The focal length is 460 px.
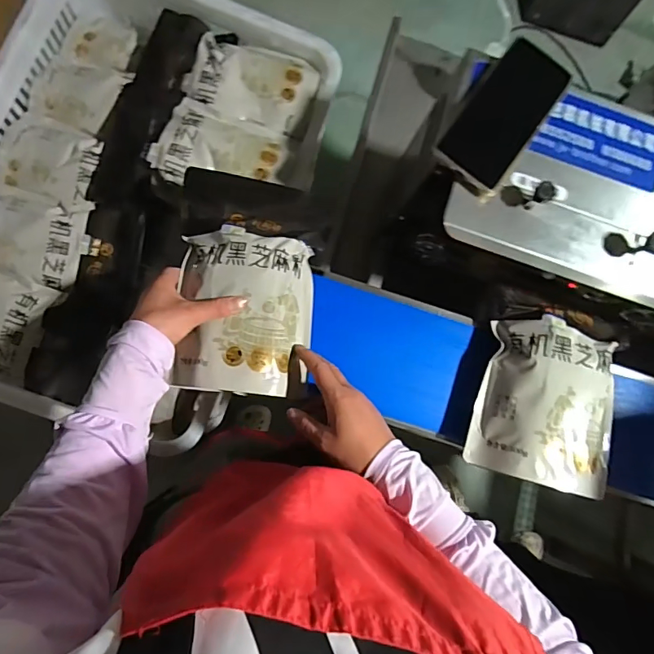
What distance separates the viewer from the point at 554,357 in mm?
500

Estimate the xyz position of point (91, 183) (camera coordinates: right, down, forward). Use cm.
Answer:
(-31.6, -19.2, 61.4)

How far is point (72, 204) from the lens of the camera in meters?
0.611

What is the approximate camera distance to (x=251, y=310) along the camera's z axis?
472 millimetres

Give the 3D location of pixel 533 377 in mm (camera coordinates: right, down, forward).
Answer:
(221, 55, 499)

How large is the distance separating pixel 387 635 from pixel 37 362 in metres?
0.556

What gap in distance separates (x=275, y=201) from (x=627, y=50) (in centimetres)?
187.7

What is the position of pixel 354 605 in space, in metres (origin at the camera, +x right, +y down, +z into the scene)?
(0.013, 0.127, 0.205)

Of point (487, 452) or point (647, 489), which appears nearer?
point (487, 452)

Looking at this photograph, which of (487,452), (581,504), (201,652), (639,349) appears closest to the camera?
(201,652)

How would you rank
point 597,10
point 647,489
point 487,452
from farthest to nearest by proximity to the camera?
1. point 597,10
2. point 647,489
3. point 487,452

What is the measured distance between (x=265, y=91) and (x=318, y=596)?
634 mm

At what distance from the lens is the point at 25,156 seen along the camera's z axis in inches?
24.58

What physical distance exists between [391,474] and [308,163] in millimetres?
454

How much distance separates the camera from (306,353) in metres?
0.471

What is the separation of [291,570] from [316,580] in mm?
13

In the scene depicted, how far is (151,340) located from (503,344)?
380 millimetres

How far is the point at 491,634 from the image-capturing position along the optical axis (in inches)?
8.51

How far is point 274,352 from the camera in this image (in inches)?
18.51

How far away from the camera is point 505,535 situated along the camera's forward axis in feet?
4.582

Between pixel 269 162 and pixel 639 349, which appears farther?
pixel 639 349

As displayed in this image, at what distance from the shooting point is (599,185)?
1.529 feet

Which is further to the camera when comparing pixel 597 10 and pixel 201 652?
pixel 597 10
